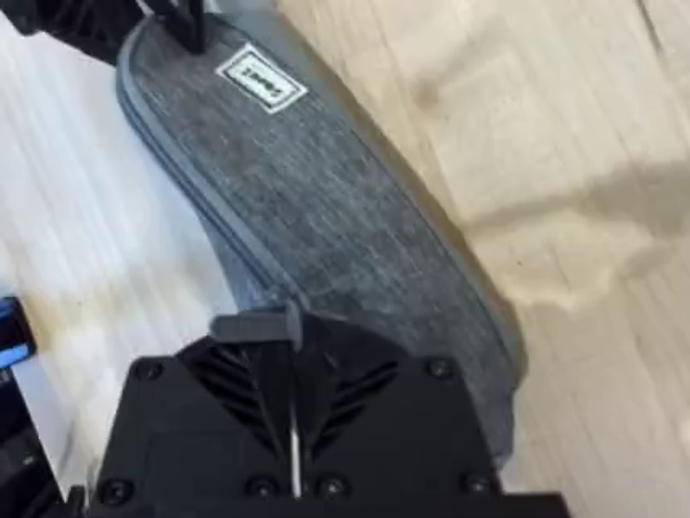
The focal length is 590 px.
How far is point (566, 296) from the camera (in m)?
0.25
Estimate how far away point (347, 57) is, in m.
0.28
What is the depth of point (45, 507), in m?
1.61
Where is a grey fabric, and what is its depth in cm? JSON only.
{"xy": [332, 239], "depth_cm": 21.6}
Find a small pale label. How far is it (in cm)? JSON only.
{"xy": [249, 70], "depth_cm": 24.1}
